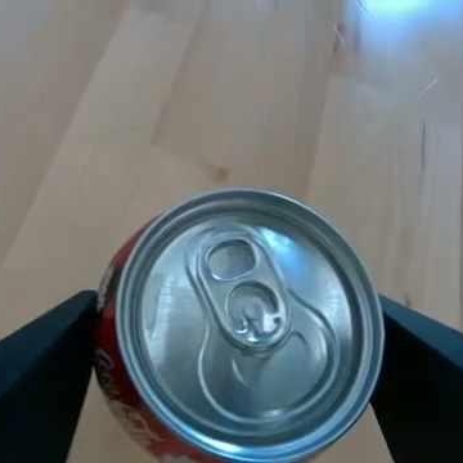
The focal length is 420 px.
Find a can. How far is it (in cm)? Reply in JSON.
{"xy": [241, 335], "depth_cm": 8.3}
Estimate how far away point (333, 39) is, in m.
0.29
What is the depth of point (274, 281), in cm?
8.8
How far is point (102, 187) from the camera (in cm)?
22.4
